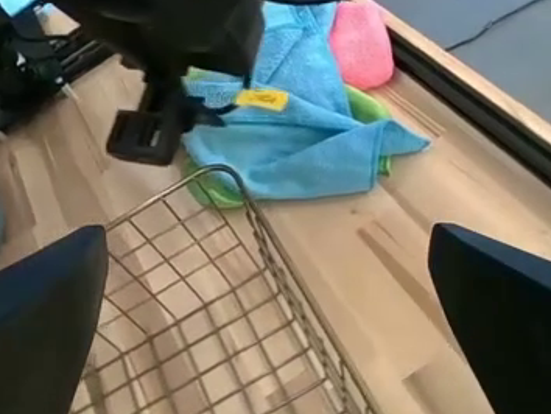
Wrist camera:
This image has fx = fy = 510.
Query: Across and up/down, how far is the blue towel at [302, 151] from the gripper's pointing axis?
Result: 56 mm right, 98 mm down
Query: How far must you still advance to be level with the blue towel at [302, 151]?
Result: 330 mm
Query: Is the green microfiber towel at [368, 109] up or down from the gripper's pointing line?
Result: down
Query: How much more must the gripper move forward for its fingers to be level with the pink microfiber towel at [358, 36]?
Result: 413 mm
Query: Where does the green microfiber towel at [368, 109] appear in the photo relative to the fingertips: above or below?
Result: above
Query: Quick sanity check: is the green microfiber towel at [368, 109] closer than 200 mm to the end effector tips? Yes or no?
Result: no
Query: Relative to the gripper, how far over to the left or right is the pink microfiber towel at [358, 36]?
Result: 118 mm right
